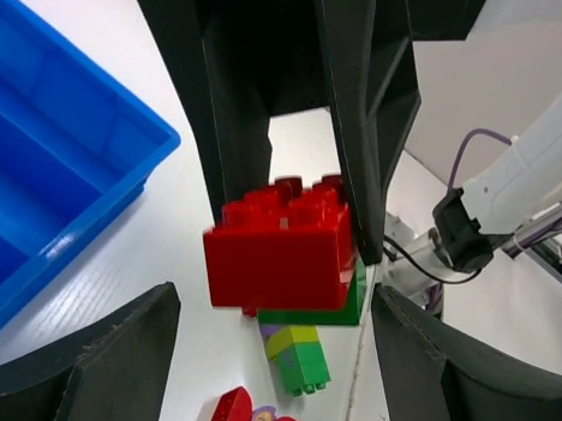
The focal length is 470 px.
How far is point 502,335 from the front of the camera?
2.362 feet

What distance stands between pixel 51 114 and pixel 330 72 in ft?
1.350

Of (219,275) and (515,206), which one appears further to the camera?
(515,206)

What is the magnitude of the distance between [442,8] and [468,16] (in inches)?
1.22

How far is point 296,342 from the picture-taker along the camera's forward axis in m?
0.428

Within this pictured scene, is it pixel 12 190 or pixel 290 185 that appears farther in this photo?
pixel 12 190

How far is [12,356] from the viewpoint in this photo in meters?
0.333

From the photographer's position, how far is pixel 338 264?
0.331ft

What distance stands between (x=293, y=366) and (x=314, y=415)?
0.216 feet

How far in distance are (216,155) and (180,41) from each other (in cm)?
3.4

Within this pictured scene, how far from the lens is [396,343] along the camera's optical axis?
0.113 m

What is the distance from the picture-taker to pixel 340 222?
0.352 ft

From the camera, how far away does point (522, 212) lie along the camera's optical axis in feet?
1.618

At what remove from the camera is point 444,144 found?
2.764 ft

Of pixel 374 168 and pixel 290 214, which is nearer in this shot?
pixel 290 214

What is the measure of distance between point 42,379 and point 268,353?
15.58 inches

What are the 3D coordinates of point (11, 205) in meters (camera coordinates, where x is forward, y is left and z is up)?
(0.394, 0.223, 0.004)

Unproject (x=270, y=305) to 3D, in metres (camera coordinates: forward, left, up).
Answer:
(0.106, 0.002, -0.022)

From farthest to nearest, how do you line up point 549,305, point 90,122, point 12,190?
point 549,305 > point 90,122 > point 12,190

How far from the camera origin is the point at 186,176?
53.0 centimetres

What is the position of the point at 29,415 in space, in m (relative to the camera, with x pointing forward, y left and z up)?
(0.067, 0.037, -0.030)

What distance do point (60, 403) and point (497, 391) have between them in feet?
0.223

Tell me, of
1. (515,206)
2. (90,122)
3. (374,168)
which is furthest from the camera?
(515,206)
